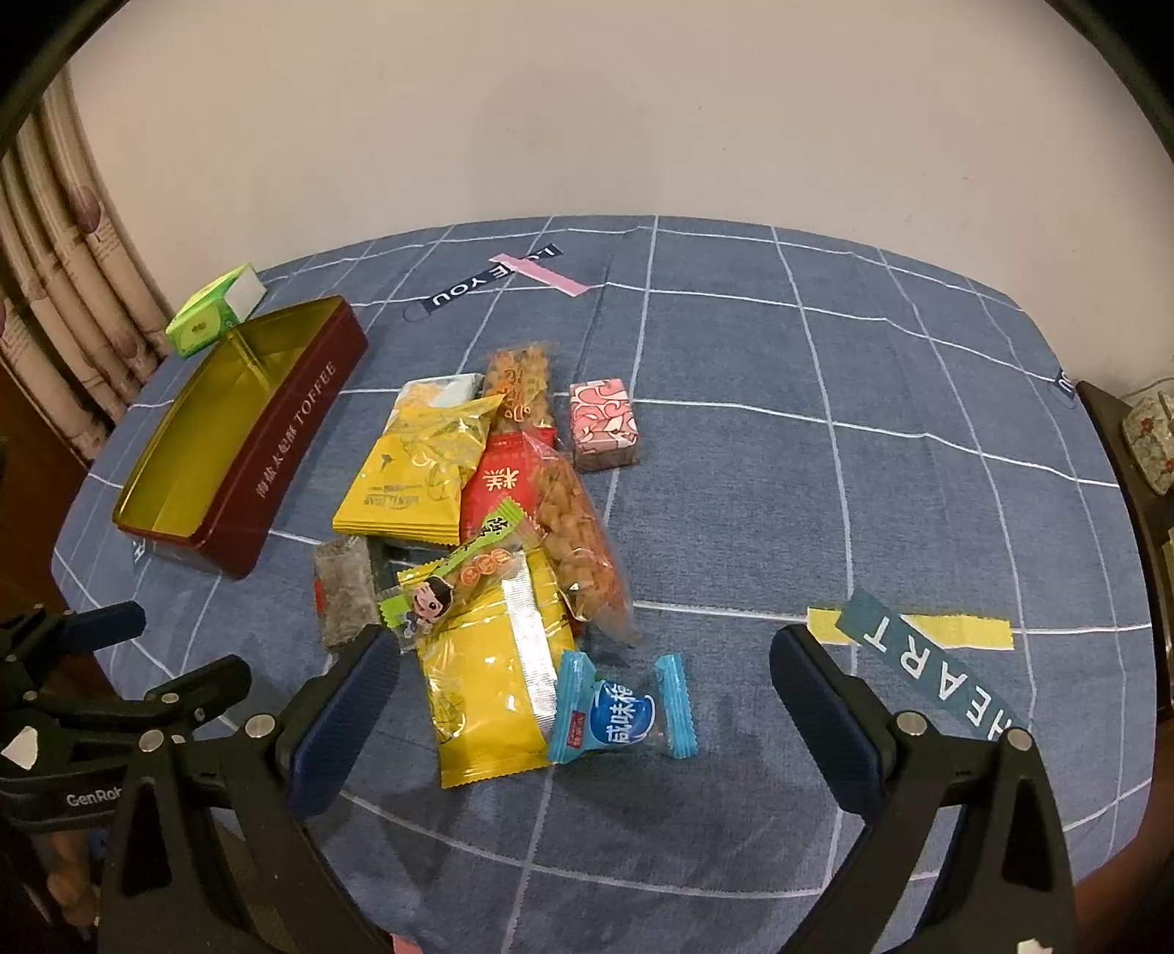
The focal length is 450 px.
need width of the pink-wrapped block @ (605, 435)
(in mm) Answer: 32 mm
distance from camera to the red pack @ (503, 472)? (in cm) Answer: 22.4 cm
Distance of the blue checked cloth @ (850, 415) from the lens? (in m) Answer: 0.245 m
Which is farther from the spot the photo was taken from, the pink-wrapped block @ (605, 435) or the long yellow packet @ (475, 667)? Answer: the pink-wrapped block
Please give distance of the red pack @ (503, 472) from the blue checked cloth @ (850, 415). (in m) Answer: 0.210 m
